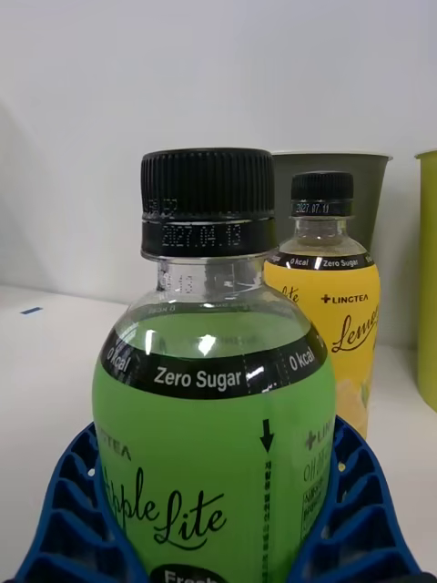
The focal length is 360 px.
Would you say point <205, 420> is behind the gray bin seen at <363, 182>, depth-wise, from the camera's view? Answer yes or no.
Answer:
no
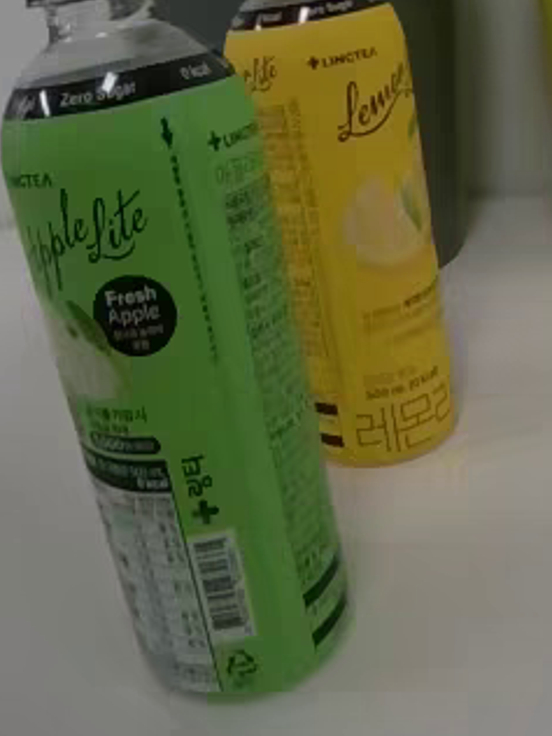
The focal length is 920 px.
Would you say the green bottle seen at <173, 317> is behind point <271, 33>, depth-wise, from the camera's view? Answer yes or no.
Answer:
no
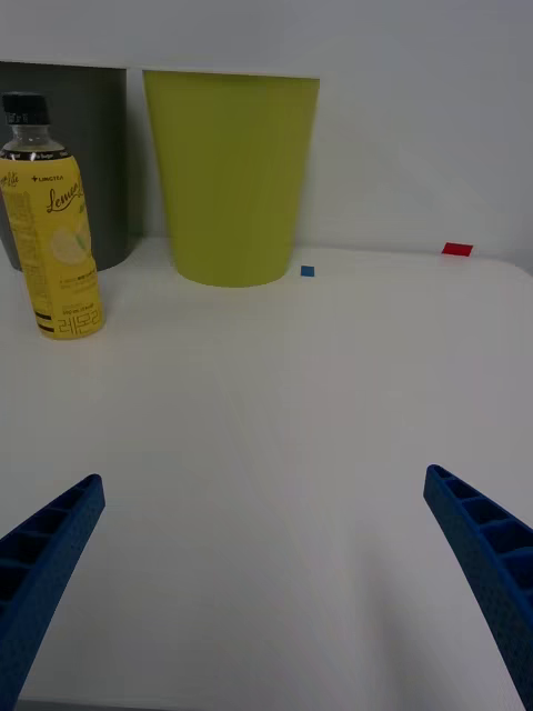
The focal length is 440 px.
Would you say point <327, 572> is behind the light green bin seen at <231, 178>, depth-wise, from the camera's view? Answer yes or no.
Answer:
no
